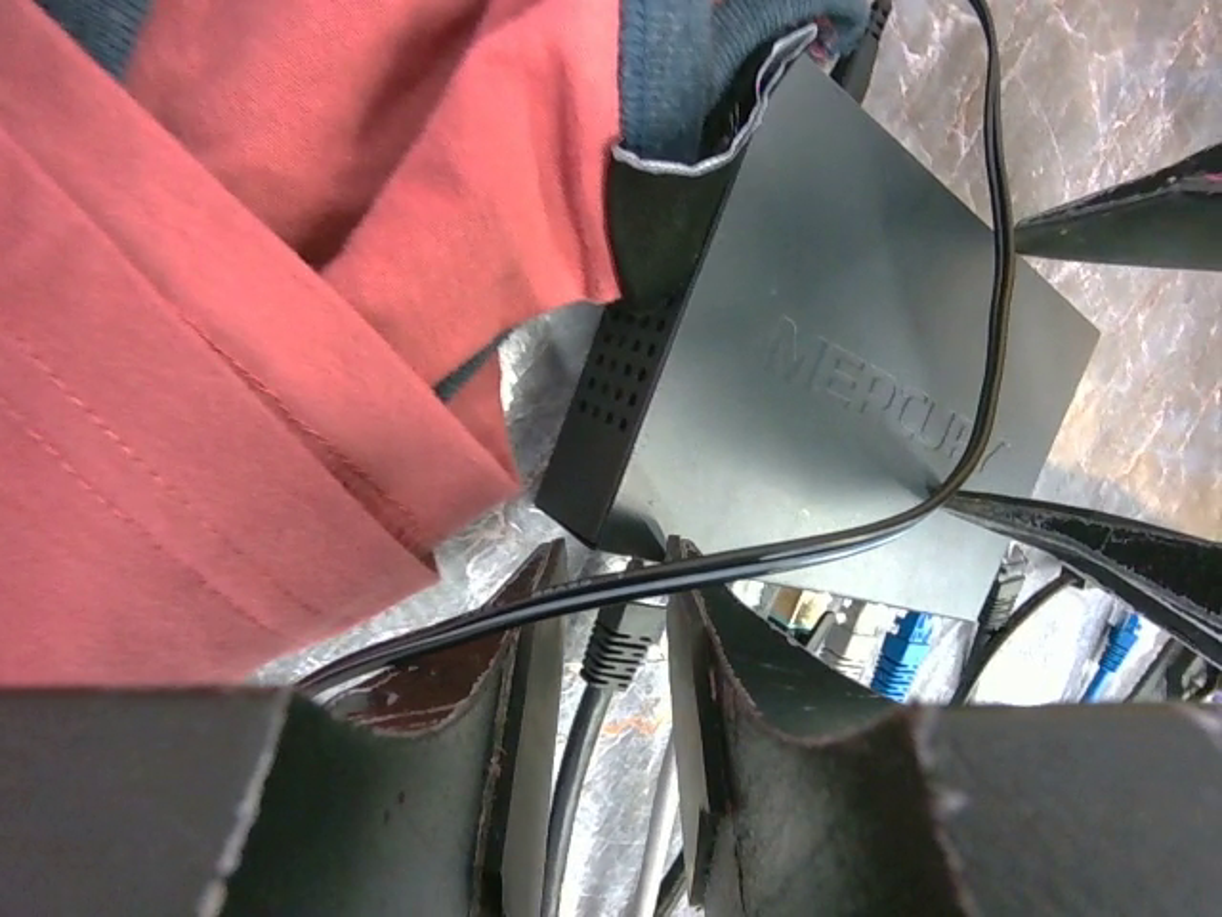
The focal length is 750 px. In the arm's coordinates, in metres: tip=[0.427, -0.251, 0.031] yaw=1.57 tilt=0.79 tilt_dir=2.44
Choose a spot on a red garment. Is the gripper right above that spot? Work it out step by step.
Red garment: pixel (249, 325)
Where the gripper would land: (613, 554)
Offset right in the image ≈ -0.060 m
Offset up in the image ≈ 0.051 m
Image right, in the arm's axes = (cos(yaw), sin(yaw)) = (cos(1.57), sin(1.57)) = (0.001, 1.000)
Image up, in the arm's axes = (-sin(yaw), cos(yaw)) = (-1.000, 0.001)
Move = offset right · image right + offset up · image up = -0.060 · (0.001, 1.000) + 0.051 · (-1.000, 0.001) = (-0.051, -0.060) m
Target = tip + move = (0.427, -0.251) + (-0.051, -0.060) = (0.376, -0.311) m
Length of the move = √((-0.051)² + (-0.060)²) = 0.079 m
Lined up (within 0.02 m)? 0.079 ≥ 0.02, so no
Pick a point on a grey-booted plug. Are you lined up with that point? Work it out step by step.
Grey-booted plug: pixel (627, 640)
Where the gripper would land: (613, 554)
Offset right in the image ≈ 0.007 m
Offset up in the image ≈ -0.025 m
Image right, in the arm's axes = (cos(yaw), sin(yaw)) = (cos(1.57), sin(1.57)) = (0.001, 1.000)
Image up, in the arm's axes = (-sin(yaw), cos(yaw)) = (-1.000, 0.001)
Move = offset right · image right + offset up · image up = 0.007 · (0.001, 1.000) + (-0.025) · (-1.000, 0.001) = (0.025, 0.007) m
Target = tip + move = (0.427, -0.251) + (0.025, 0.007) = (0.452, -0.244) m
Length of the move = √(0.025² + 0.007²) = 0.026 m
Lined up (within 0.02 m)? 0.026 ≥ 0.02, so no
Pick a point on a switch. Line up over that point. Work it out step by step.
Switch: pixel (841, 363)
Where the gripper would land: (613, 554)
Offset right in the image ≈ 0.058 m
Offset up in the image ≈ 0.033 m
Image right, in the arm's axes = (cos(yaw), sin(yaw)) = (cos(1.57), sin(1.57)) = (0.001, 1.000)
Image up, in the arm's axes = (-sin(yaw), cos(yaw)) = (-1.000, 0.001)
Move = offset right · image right + offset up · image up = 0.058 · (0.001, 1.000) + 0.033 · (-1.000, 0.001) = (-0.033, 0.058) m
Target = tip + move = (0.427, -0.251) + (-0.033, 0.058) = (0.394, -0.193) m
Length of the move = √((-0.033)² + 0.058²) = 0.067 m
Lined up before the move (within 0.02 m)? 0.067 ≥ 0.02, so no
